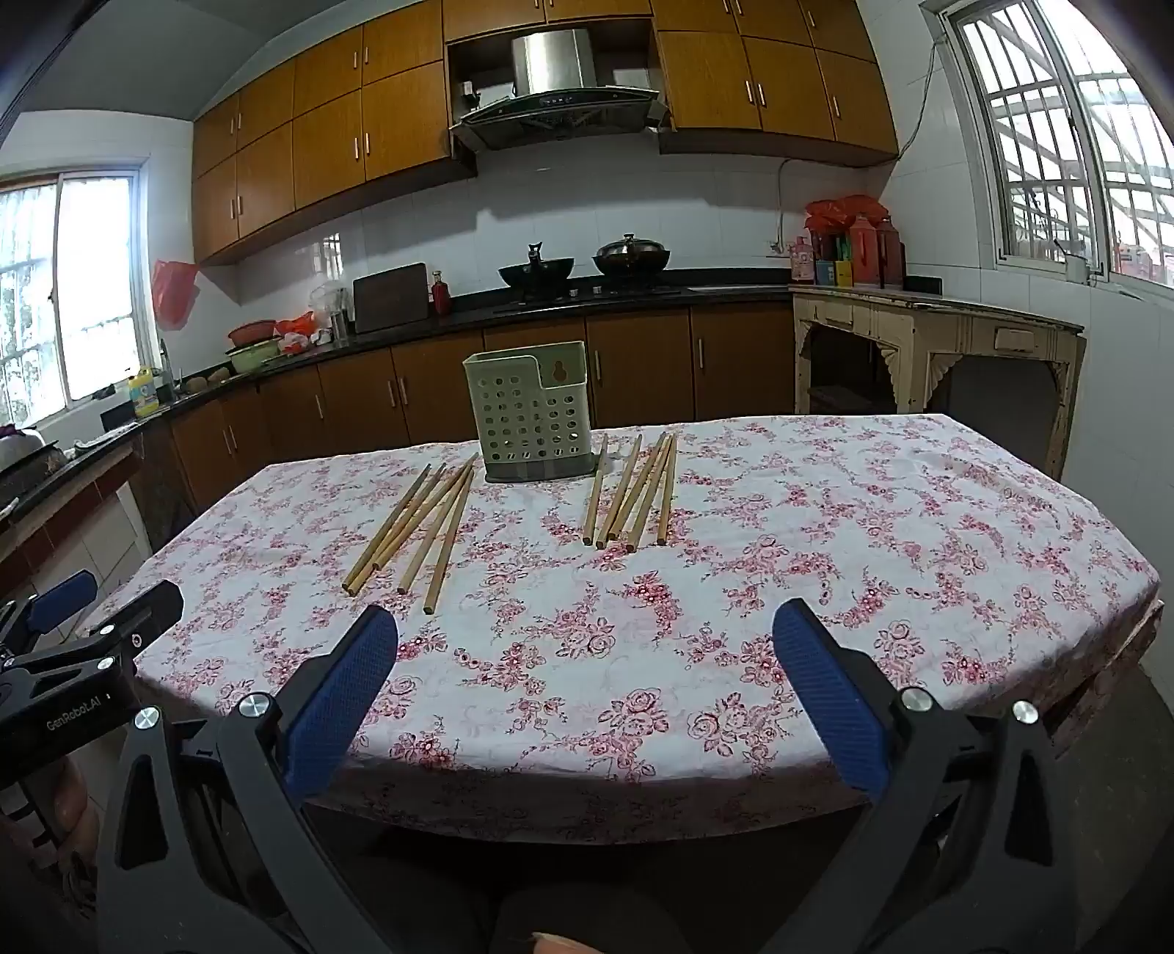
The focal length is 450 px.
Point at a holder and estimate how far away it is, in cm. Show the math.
Location: (533, 412)
Opposite edges: (475, 421), (587, 407)
Size in the image = √((587 - 475)² + (421 - 407)²) = 113 px
Actual size ≈ 12.7 cm
Depth = focal length × actual size / size in the image = 450 × 12.7 / 113 = 50.6 cm
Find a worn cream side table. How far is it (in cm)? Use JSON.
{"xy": [940, 323], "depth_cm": 74.3}
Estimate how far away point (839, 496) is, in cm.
40.8
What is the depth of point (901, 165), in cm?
135.0
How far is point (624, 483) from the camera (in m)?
0.483
